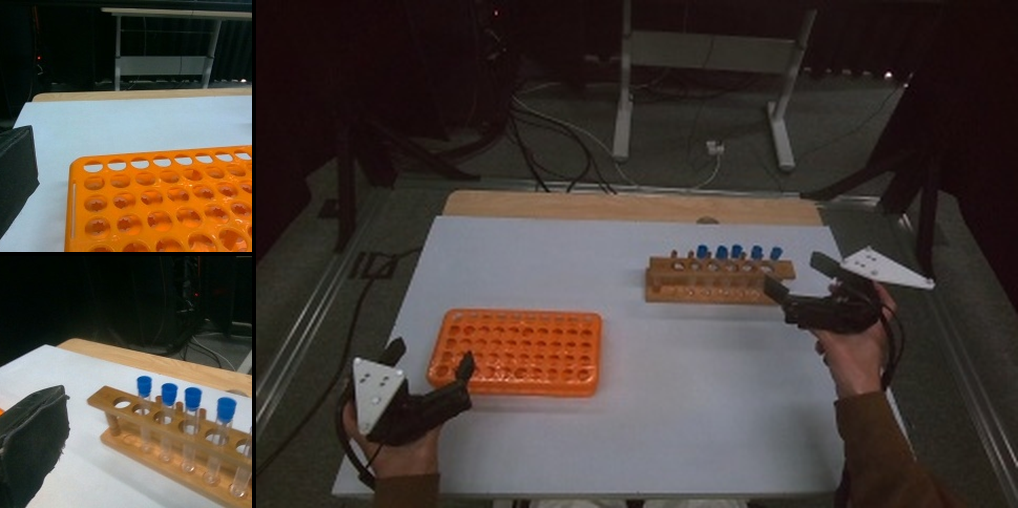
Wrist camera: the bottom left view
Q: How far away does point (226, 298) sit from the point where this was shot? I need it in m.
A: 1.53 meters
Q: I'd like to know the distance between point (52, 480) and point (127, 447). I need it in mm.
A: 106 millimeters
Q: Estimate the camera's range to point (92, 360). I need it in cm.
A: 57 centimeters
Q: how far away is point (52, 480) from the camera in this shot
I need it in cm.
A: 31 centimeters
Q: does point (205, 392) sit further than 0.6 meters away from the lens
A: no
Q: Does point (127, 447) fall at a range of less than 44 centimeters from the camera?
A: yes
